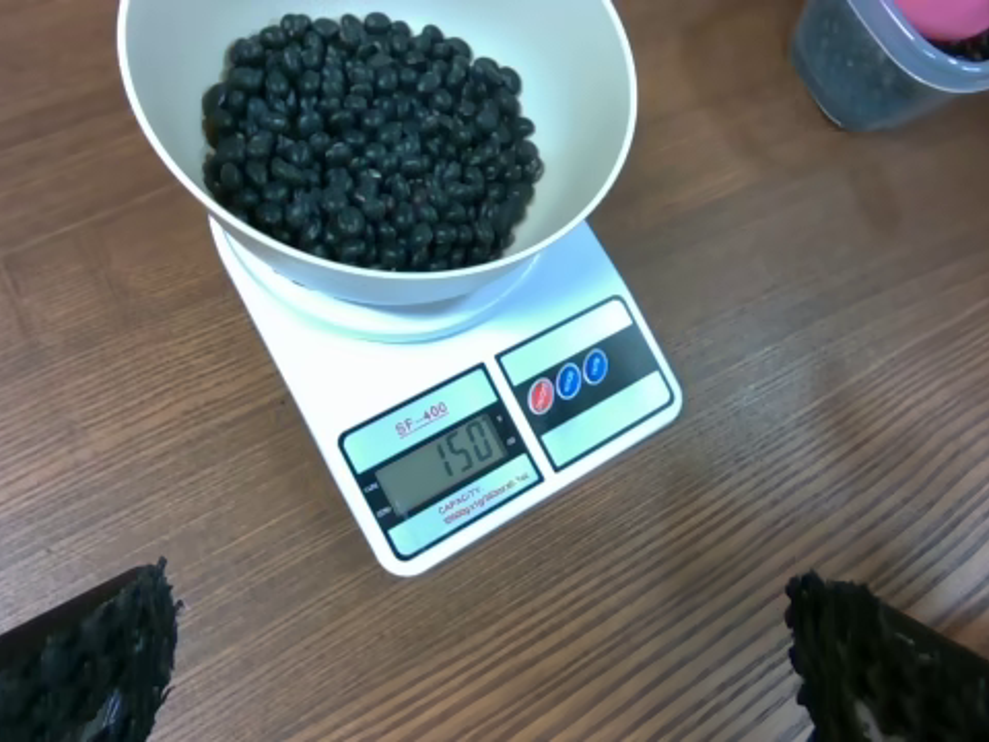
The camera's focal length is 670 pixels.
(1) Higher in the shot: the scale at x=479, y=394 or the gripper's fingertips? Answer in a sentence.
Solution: In the shot, the scale at x=479, y=394 appears higher than the gripper's fingertips.
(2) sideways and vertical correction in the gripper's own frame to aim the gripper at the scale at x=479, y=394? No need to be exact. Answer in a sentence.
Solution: The alignment correction needed for the scale at x=479, y=394 in the gripper's own frame is 1 cm left and 6 cm down.
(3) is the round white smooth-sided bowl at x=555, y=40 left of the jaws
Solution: no
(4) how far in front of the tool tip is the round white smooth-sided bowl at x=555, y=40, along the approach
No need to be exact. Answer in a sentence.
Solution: Looking down the gripper's axis, the fingertips are behind the round white smooth-sided bowl at x=555, y=40 by 23 cm.
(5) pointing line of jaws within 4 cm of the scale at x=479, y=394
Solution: no
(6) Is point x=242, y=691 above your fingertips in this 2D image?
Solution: No.
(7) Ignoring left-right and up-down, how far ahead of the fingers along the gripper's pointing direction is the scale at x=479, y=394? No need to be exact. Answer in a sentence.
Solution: The fingertips would come level with the scale at x=479, y=394 after a forward move of 17 cm.
